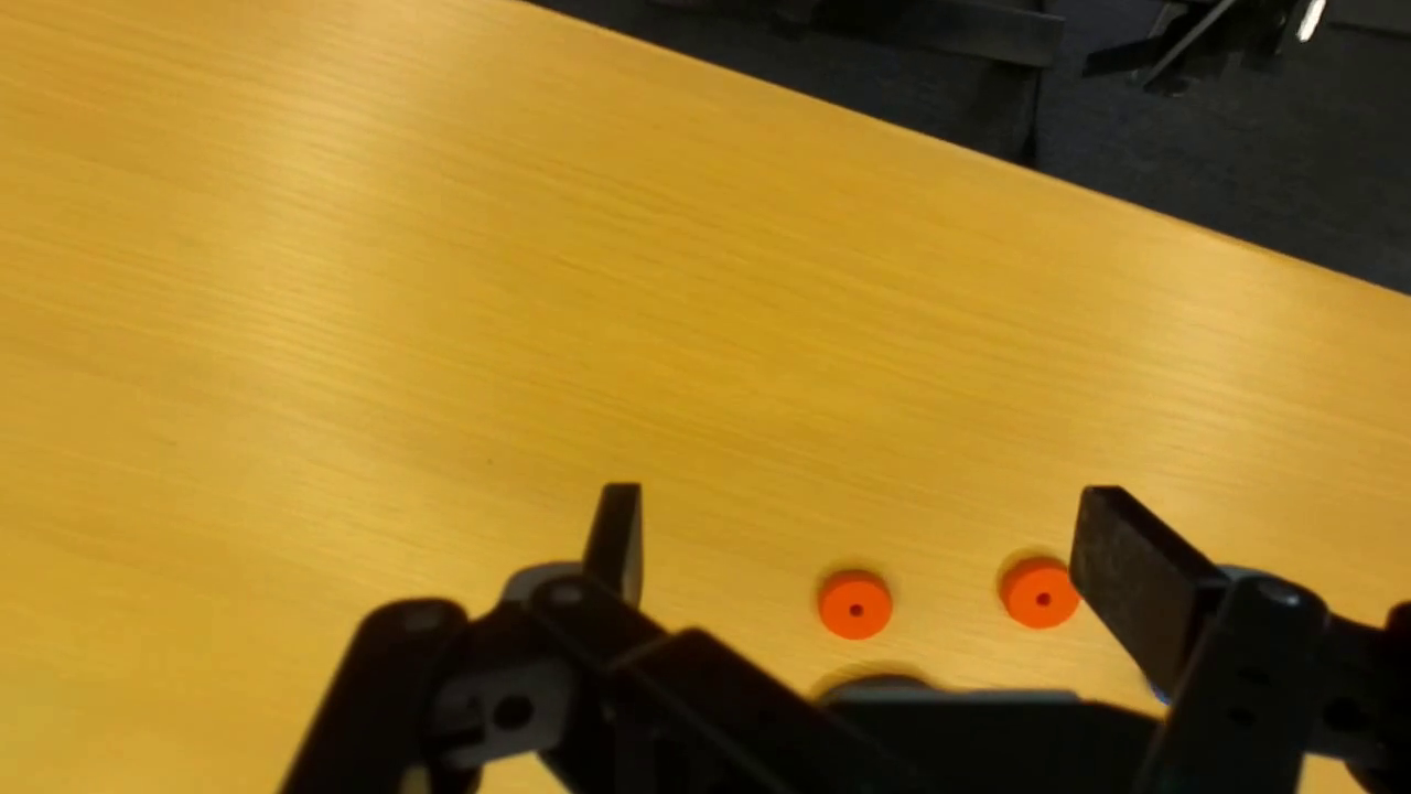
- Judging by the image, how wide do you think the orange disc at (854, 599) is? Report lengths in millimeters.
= 37
